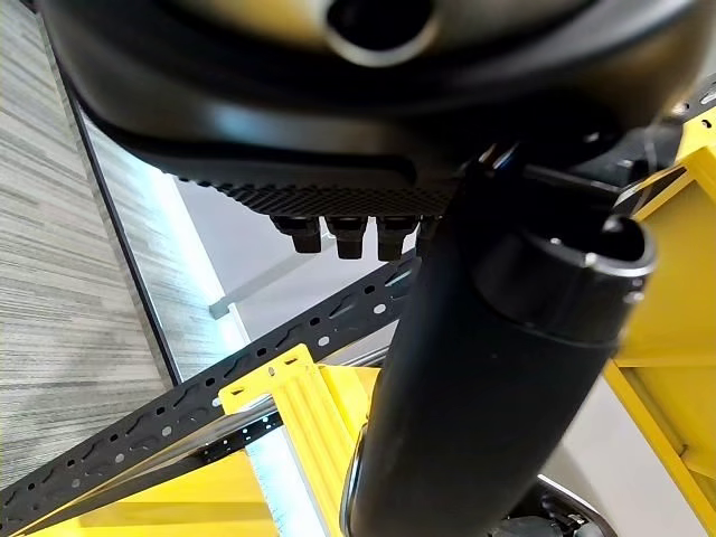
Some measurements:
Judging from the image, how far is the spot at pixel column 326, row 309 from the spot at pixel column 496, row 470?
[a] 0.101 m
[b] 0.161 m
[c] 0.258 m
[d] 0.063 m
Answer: c
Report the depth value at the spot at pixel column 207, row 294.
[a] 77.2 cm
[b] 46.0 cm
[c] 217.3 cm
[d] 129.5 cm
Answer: d
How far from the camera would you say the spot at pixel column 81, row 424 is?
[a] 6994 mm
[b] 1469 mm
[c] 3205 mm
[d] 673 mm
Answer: d
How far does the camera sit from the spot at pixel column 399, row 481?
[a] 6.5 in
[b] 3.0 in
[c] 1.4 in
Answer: b
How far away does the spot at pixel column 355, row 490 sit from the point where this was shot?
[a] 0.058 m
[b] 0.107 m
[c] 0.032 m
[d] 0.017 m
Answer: b
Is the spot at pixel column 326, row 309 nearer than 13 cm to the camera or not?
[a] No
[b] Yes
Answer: a
